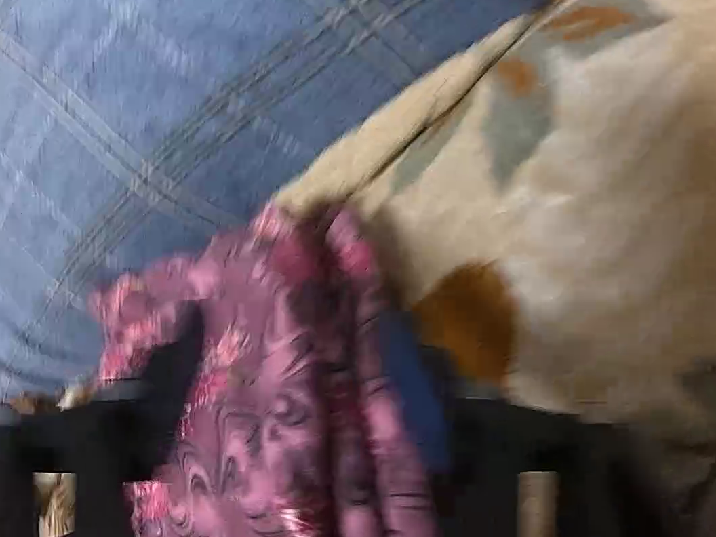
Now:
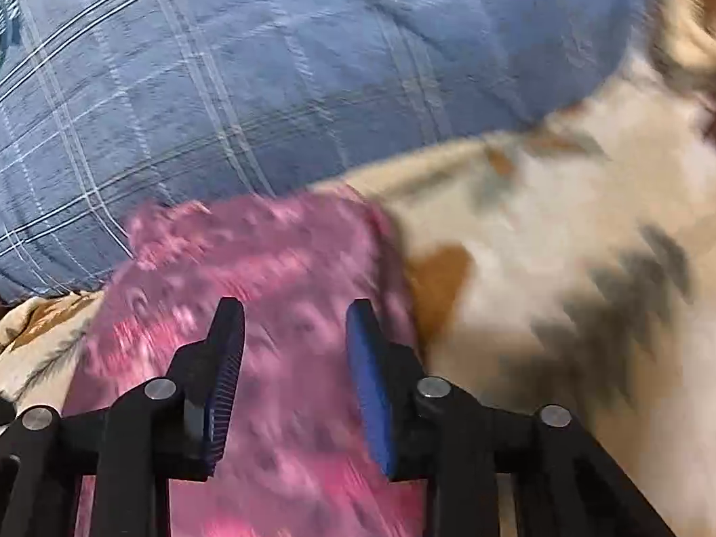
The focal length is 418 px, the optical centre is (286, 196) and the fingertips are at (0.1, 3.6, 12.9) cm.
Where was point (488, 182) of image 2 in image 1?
[503, 112]
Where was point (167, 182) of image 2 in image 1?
[115, 252]
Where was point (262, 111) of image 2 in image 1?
[160, 137]
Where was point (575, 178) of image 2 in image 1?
[637, 70]
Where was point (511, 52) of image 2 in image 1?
out of view
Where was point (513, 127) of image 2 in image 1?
[521, 11]
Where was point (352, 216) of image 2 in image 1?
[289, 244]
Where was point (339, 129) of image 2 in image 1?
[267, 116]
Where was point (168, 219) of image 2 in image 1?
[111, 308]
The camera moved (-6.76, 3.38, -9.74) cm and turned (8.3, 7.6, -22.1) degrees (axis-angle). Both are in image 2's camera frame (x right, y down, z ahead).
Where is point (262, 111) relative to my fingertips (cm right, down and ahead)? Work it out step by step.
In image 1: (160, 137)
Lens distortion: small
With the camera's turn undone = (160, 137) rotated by (-8.3, -7.6, 22.1) degrees = (122, 140)
Parallax in x = 122 − 262 = -140 px
Pixels from centre = 122 − 286 = -164 px
Depth = (focal length × move right − pixels from centre × move ahead) / parallax = (418 × (-6.76) − (-164) × (-9.74)) / (-140) = (-2825.68 − 1597.36) / (-140) = -4423.04 / (-140) = 31.6 cm
Right of the camera ≈ -1.9 cm
Down from the camera ≈ -6.6 cm
From the fingertips = (right, down, depth) − fingertips = (-1.9, -6.6, 31.6) − (0.1, 3.6, 12.9) = (-2.0, -10.2, 18.7) cm
Between the fingers? no
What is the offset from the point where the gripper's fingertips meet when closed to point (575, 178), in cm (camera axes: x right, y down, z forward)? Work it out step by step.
In image 1: (637, 70)
Lens distortion: too large to triangulate
Depth by eye ≈ 21.9 cm
Right of the camera ≈ 18.5 cm
Down from the camera ≈ -1.2 cm
From the fingertips = (right, down, depth) − fingertips = (18.5, -1.2, 21.9) − (0.1, 3.6, 12.9) = (18.4, -4.8, 9.0) cm
Between the fingers? no
